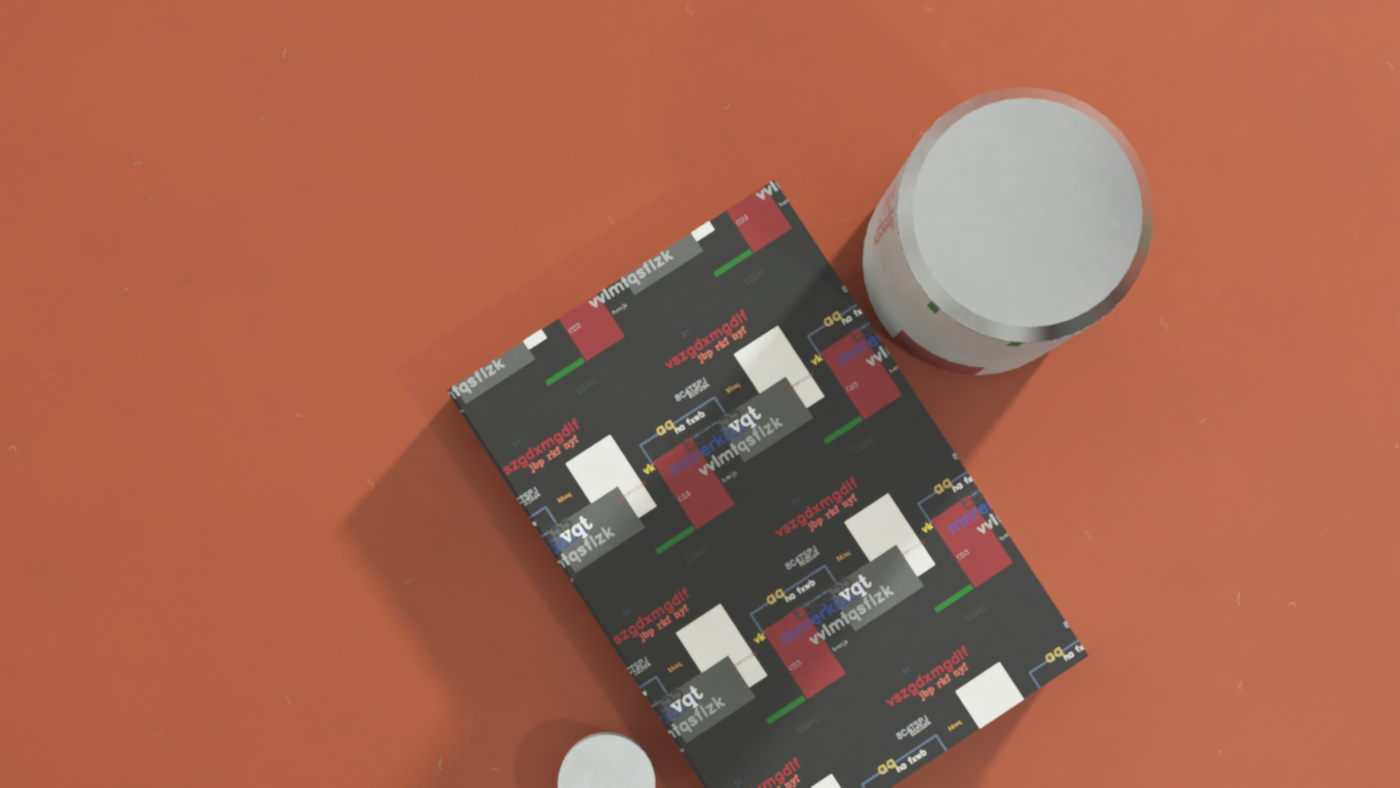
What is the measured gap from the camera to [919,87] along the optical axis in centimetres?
85.9

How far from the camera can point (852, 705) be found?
0.817 m

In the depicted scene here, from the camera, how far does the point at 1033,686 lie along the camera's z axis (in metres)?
0.819

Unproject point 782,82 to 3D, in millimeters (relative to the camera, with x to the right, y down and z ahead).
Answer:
(27, -102, 858)

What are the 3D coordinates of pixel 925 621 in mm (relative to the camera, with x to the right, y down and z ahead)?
(71, 71, 820)

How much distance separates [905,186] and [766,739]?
0.604 ft

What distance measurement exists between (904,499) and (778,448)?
4.3cm

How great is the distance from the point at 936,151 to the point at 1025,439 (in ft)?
0.458

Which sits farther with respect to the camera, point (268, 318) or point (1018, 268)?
point (268, 318)

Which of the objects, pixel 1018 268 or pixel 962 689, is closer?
pixel 1018 268

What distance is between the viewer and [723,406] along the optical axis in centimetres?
82.3

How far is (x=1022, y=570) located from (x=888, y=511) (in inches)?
1.81

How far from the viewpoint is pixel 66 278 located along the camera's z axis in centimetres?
84.4

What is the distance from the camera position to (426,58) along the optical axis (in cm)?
85.4

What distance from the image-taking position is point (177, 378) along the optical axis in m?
0.843

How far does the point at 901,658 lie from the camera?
81.8cm
